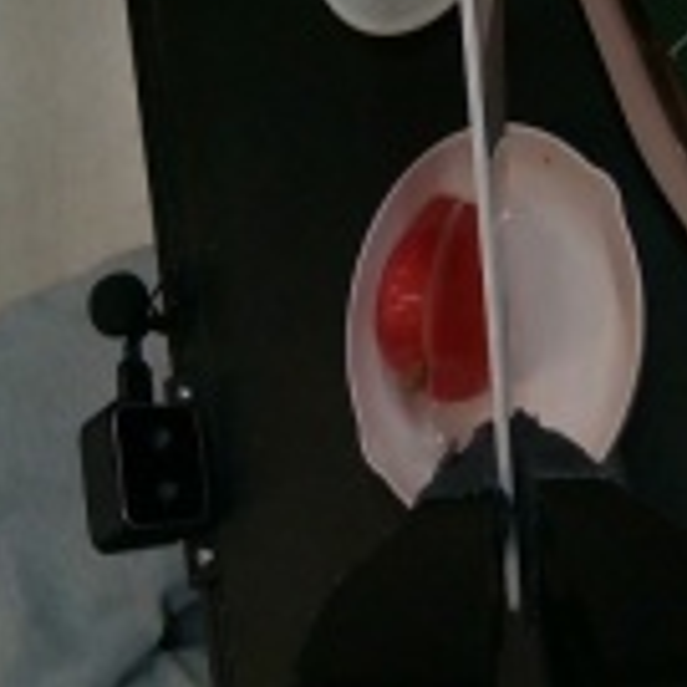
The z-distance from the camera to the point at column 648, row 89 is 0.298 m.
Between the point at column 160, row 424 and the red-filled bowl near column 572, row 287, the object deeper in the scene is the point at column 160, row 424.
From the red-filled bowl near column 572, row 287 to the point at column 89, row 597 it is 0.324 m.
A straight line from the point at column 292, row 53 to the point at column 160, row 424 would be 0.148 m long.
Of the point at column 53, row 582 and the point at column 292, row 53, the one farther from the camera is the point at column 53, row 582.
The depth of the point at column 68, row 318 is 0.599 m.
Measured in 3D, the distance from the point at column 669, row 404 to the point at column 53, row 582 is 0.380 m.
